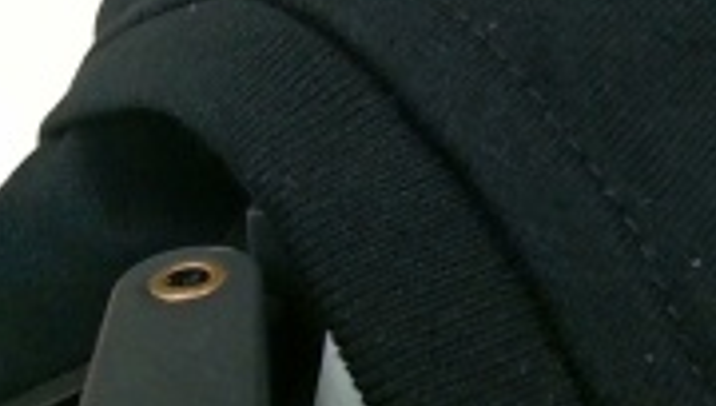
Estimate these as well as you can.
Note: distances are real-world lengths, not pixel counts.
### Now find how far the spot at (598, 69) is from the spot at (244, 392). Answer in a sentence.
Between the spot at (244, 392) and the spot at (598, 69), the distance is 3.7 cm.

### distance from camera to the spot at (598, 69)? Answer in a sentence.
The estimated depth of the spot at (598, 69) from the camera is 7.1 cm.

### How far away from the viewer does the spot at (515, 292) sit? Answer in a sentence.
From where the picture was taken, the spot at (515, 292) is about 6.5 cm away.

